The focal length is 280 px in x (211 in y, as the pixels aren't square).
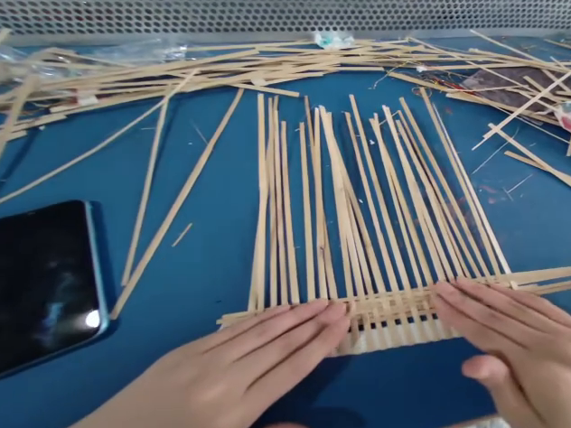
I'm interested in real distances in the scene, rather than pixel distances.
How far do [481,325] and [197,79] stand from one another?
0.448 meters

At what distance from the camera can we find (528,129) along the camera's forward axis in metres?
0.264

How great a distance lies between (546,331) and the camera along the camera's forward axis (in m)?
0.151

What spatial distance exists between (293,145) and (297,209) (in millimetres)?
102

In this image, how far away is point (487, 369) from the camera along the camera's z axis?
0.455 ft

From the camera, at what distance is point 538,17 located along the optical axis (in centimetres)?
34.0

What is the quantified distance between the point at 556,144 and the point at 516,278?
0.743ft

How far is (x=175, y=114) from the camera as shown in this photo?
370 millimetres

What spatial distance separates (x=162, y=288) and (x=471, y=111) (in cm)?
40.0

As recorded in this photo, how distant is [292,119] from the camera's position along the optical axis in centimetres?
33.5

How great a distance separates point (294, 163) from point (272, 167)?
0.023 metres

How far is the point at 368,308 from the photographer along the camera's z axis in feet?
0.731

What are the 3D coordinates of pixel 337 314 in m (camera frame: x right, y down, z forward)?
(0.039, 0.096, 0.220)

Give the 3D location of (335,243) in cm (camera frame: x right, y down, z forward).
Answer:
(4.3, 3.4, 25.5)

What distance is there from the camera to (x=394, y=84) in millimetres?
335

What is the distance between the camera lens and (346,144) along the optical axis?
0.302 metres

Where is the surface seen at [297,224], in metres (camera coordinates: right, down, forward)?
(0.013, 0.011, 0.272)

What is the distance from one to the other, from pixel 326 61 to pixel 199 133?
0.731ft
